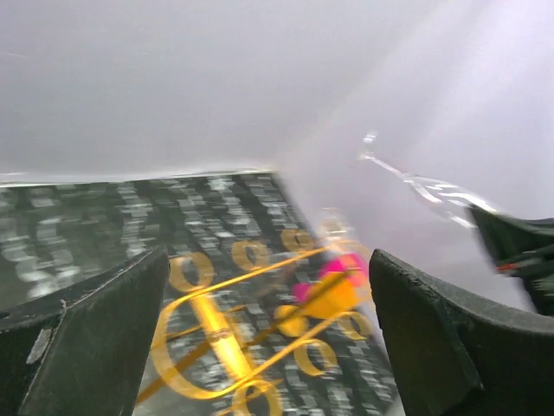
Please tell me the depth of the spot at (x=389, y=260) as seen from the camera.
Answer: roughly 12.3 centimeters
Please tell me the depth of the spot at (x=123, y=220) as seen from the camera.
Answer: roughly 66.1 centimeters
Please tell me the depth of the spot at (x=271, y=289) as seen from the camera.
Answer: roughly 79.3 centimeters
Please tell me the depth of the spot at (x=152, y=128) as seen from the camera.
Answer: roughly 67.6 centimeters
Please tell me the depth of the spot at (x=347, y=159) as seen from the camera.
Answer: roughly 99.0 centimeters
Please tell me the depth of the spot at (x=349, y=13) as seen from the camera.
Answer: roughly 70.5 centimeters
